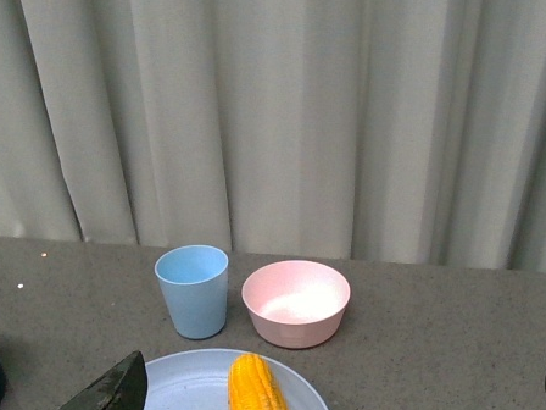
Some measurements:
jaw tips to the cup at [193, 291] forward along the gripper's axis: 0.330 m
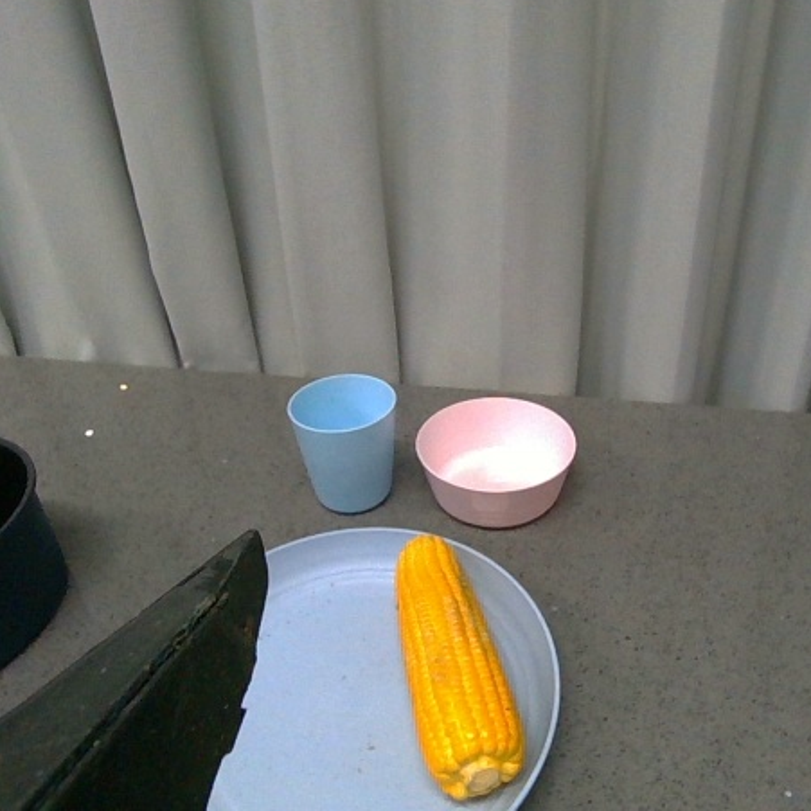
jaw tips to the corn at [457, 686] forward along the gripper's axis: 0.154 m
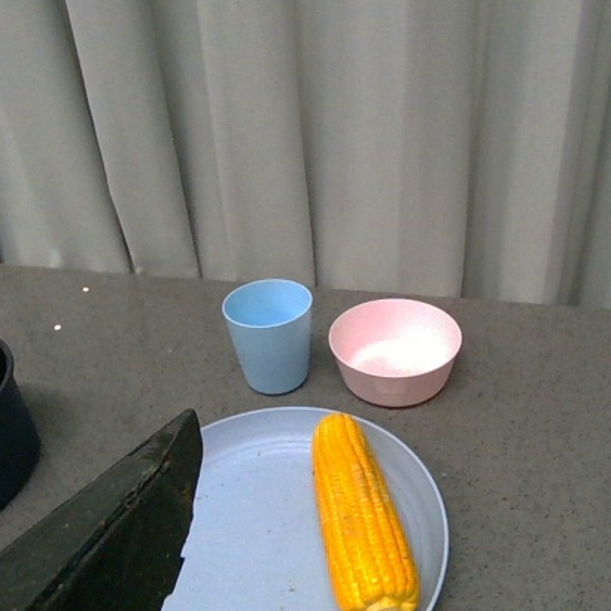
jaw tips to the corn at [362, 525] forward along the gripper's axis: 0.163 m
